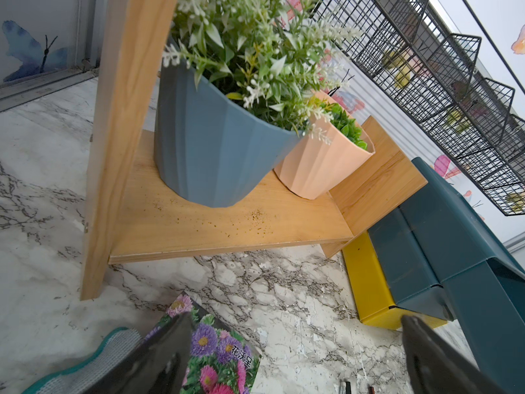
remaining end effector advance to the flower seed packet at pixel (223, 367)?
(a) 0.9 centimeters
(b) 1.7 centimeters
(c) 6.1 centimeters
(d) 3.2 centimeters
c

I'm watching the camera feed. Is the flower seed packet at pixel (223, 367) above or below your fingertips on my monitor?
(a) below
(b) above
a

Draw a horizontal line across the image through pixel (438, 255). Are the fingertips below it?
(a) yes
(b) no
a

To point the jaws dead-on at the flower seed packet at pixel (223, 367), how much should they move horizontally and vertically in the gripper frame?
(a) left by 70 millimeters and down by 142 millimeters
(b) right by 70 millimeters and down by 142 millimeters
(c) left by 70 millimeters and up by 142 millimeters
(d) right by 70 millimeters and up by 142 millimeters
a

